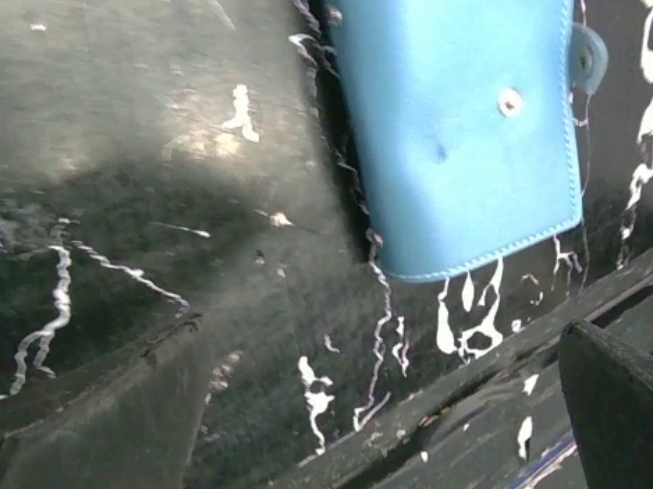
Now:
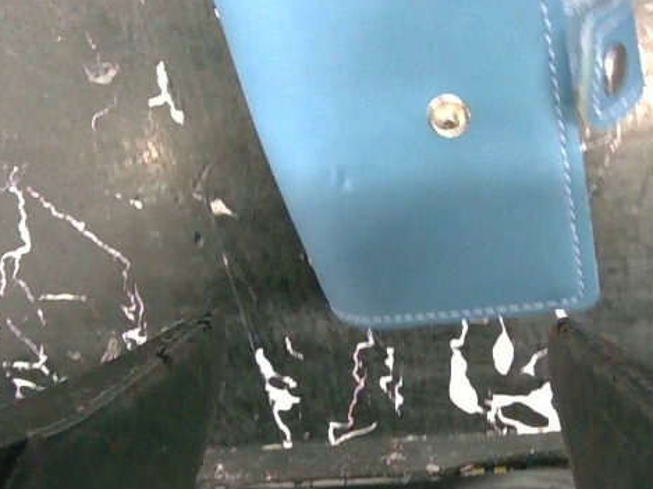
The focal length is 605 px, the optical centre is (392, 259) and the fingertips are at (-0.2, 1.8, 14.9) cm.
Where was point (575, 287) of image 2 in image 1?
[567, 213]
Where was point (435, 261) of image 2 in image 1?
[494, 207]
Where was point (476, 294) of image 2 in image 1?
[508, 234]
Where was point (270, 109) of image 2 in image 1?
[397, 107]
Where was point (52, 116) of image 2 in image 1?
[119, 150]
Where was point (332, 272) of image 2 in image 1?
[411, 240]
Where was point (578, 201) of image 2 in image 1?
[573, 152]
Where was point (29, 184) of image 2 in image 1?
[79, 236]
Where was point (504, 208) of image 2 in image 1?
[536, 158]
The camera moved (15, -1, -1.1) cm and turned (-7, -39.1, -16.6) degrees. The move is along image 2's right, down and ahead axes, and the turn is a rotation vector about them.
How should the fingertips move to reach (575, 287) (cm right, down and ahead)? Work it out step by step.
In image 1: (567, 213)
Lens distortion: small
Corrected for the turn = (567, 213) rotated by (7, 39.1, 16.6) degrees = (1296, 257)
Disparity in x = 1296 - 575 = 721 px
Pixels from centre = 1296 - 392 = 904 px
Depth = (focal length · move right - pixels from centre · move ahead) / disparity = (605 · 15 - 904 · (-1.1)) / 721 = (9075 - (-994.4)) / 721 = 10069.4 / 721 = 14.0 cm
Right of the camera = (x - centre x) · depth / focal length = (575 - 392) · 14.0 / 605 = 4.2 cm
Down from the camera = (y - centre y) · depth / focal length = (287 - 259) · 14.0 / 605 = 0.6 cm
From the fingertips = (right, down, depth) - fingertips = (4.2, 0.6, 14.0) - (-0.2, 1.8, 14.9) = (4.4, -1.2, -0.9) cm
Between the fingers? maybe
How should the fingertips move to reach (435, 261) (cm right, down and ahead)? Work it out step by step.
In image 1: (494, 207)
Lens distortion: small
Corrected for the turn = (494, 207) rotated by (7, 39.1, 16.6) degrees = (1117, 215)
Disparity in x = 1117 - 435 = 682 px
Pixels from centre = 1117 - 392 = 725 px
Depth = (focal length · move right - pixels from centre · move ahead) / disparity = (605 · 15 - 725 · (-1.1)) / 682 = (9075 - (-797.5)) / 682 = 9872.5 / 682 = 14.5 cm
Right of the camera = (x - centre x) · depth / focal length = (435 - 392) · 14.5 / 605 = 1.0 cm
Down from the camera = (y - centre y) · depth / focal length = (261 - 259) · 14.5 / 605 = 0.0 cm
From the fingertips = (right, down, depth) - fingertips = (1.0, 0.0, 14.5) - (-0.2, 1.8, 14.9) = (1.2, -1.8, -0.4) cm
Between the fingers? maybe
